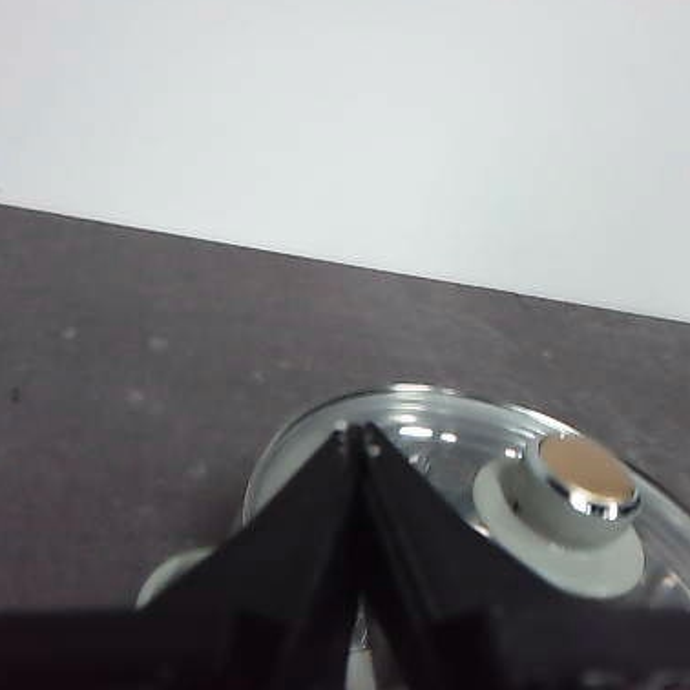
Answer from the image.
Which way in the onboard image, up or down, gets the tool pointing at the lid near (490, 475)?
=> Down.
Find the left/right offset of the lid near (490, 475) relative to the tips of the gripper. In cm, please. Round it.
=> Right by 5 cm.
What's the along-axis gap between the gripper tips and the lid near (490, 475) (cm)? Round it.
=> ~17 cm.
